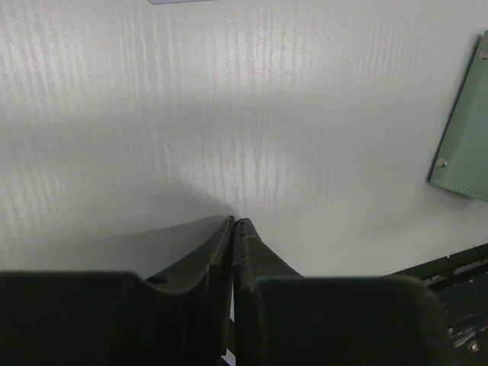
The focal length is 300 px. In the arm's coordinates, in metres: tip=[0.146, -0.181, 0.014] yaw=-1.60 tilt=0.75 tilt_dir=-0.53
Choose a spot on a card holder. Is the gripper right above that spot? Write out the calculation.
Card holder: pixel (460, 171)
Spot straight below the gripper: (231, 222)
Offset right in the picture: about 0.158 m
Offset up in the picture: about 0.018 m
Picture right, in the arm's axes = (cos(yaw), sin(yaw)) = (cos(-1.60), sin(-1.60)) = (-0.029, -1.000)
Picture up, in the arm's axes = (-sin(yaw), cos(yaw)) = (1.000, -0.029)
Move = offset right * picture right + offset up * picture up = 0.158 * (-0.029, -1.000) + 0.018 * (1.000, -0.029) = (0.013, -0.159) m
New position = tip + move = (0.146, -0.181) + (0.013, -0.159) = (0.159, -0.340) m
Distance to move = sqrt(0.013^2 + (-0.159)^2) = 0.160 m
Lined up (within 0.02 m)? 0.160 >= 0.02, so no
